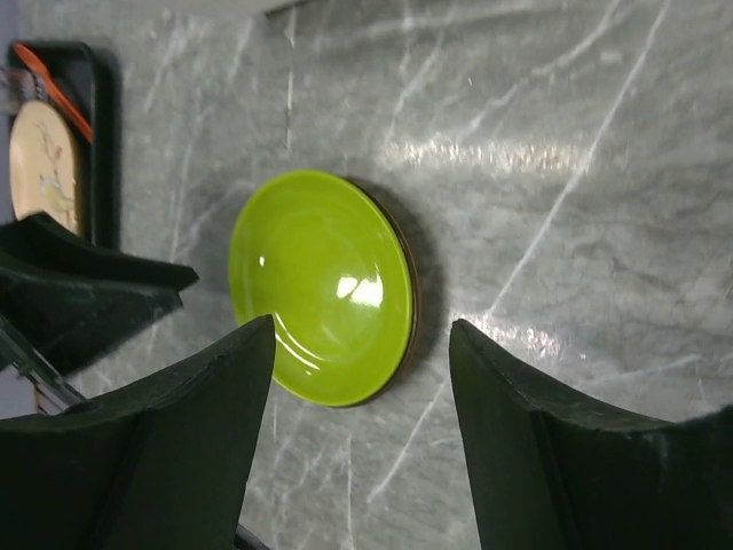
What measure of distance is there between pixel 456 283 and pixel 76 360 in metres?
0.235

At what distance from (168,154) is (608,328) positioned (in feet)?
1.243

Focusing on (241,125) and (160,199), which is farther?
(160,199)

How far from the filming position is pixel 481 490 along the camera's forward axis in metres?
0.101

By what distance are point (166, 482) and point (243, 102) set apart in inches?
12.42

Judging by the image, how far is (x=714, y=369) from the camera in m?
0.186

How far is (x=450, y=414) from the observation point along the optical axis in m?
0.265

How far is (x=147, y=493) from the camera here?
69 mm

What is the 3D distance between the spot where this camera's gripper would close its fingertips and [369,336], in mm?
133

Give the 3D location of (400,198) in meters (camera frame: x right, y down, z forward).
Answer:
(0.015, -0.044, 0.267)

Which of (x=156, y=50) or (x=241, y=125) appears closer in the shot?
(x=241, y=125)

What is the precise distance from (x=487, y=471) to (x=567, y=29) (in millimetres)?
198

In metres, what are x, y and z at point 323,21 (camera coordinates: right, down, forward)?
(-0.033, -0.160, 0.284)

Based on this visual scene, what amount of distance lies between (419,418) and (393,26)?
232 millimetres

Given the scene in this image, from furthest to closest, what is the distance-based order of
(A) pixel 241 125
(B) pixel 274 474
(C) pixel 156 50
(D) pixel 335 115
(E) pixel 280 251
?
(C) pixel 156 50, (B) pixel 274 474, (A) pixel 241 125, (E) pixel 280 251, (D) pixel 335 115

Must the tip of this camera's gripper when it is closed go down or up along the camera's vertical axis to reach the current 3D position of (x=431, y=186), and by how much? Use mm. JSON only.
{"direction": "up", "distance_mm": 67}

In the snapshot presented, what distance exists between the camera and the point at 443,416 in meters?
0.268

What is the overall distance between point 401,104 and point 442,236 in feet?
0.261

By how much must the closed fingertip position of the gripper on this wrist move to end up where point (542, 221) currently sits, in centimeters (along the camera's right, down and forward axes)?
(8.7, -4.3, 7.1)

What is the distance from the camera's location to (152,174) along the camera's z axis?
0.425 meters

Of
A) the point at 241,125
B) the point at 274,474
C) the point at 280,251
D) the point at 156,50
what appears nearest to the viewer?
the point at 280,251

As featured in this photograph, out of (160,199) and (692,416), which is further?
(160,199)

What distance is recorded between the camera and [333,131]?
0.290 m

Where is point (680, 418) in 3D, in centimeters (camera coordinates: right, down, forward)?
(13.4, 6.4, 19.6)

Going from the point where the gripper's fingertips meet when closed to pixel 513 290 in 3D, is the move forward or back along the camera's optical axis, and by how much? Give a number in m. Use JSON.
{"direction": "forward", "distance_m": 0.084}

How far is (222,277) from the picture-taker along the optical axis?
379 millimetres

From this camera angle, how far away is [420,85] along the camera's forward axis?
250 mm
